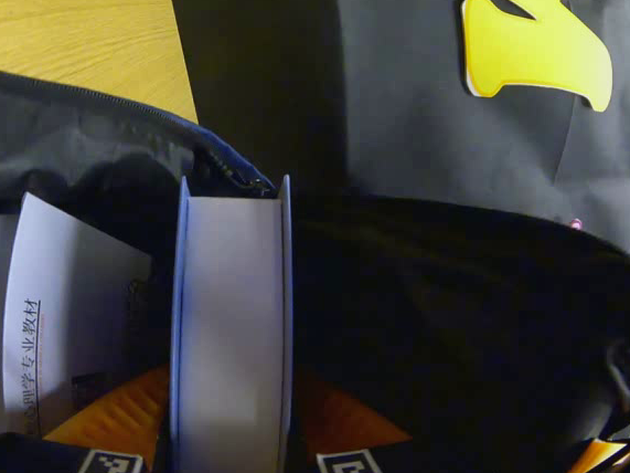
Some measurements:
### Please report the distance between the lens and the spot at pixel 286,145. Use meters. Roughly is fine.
Approx. 0.40 meters

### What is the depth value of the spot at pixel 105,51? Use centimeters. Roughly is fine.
Approx. 20 centimeters

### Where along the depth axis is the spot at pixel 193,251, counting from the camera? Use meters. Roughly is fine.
Approx. 0.11 meters

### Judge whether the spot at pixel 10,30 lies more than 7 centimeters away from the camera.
Yes

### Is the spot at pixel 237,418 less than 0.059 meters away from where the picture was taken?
No

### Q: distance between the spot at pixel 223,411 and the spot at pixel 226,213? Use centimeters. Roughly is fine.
Approx. 8 centimeters

